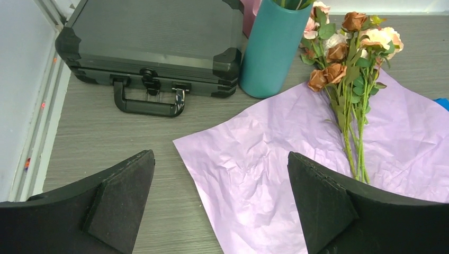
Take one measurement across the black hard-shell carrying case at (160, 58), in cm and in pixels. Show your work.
True size ≈ 32.3 cm
Edges: (62, 58), (241, 58)
Size in the image = 241 − 62 = 179 px
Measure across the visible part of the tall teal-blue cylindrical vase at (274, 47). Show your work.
True size ≈ 8.8 cm
Edges: (248, 38), (295, 55)
Size in the image = √((295 − 248)² + (55 − 38)²) = 50 px
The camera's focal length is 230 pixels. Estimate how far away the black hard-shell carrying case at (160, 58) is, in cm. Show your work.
Depth = focal length × true size ÷ size in the image = 230 × 32.3 ÷ 179 = 41.5 cm
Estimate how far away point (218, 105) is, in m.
0.487
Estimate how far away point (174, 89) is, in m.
0.447
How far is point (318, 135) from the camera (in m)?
0.467
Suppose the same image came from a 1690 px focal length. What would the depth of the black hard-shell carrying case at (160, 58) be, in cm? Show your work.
Depth = focal length × true size ÷ size in the image = 1690 × 32.3 ÷ 179 = 305.0 cm
